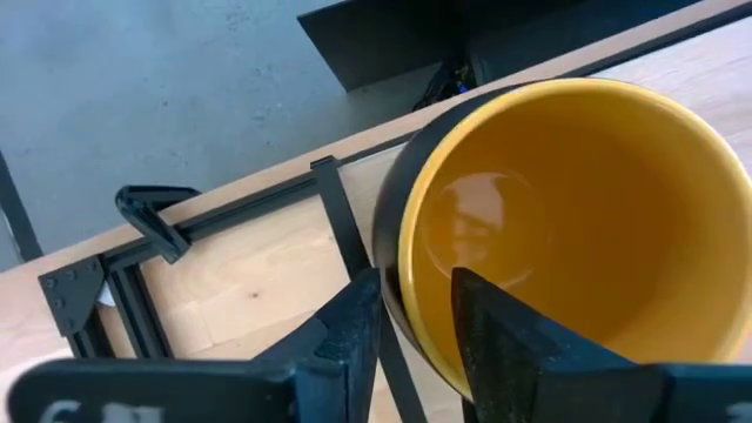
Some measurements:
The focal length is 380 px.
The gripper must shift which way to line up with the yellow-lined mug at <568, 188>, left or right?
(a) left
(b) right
(b)
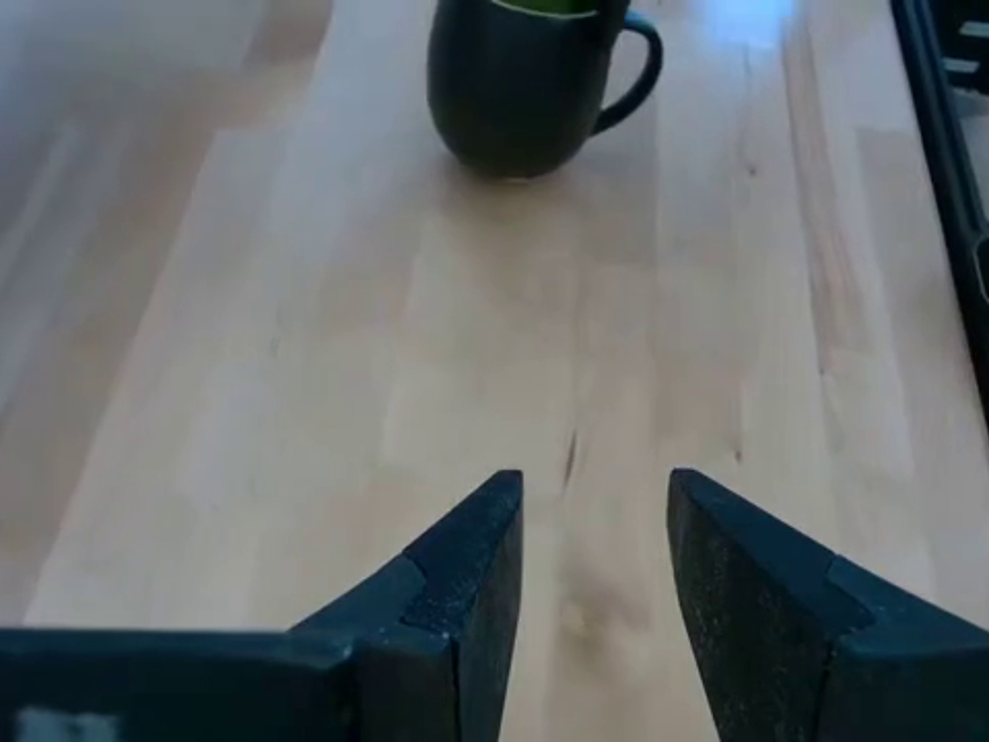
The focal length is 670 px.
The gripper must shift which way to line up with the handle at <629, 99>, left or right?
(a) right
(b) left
(a)
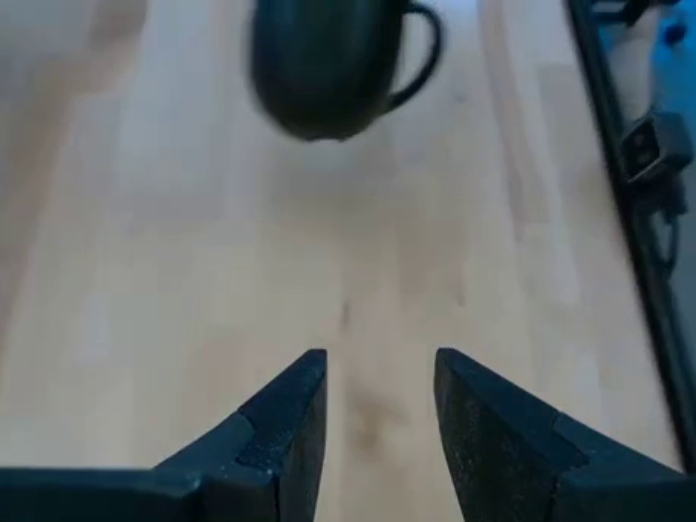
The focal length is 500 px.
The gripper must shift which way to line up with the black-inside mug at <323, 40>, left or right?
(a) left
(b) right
(a)
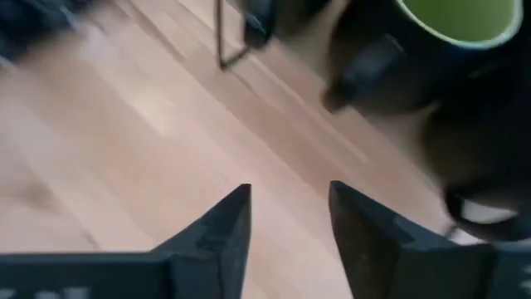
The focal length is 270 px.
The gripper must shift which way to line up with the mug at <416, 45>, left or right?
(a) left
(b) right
(b)
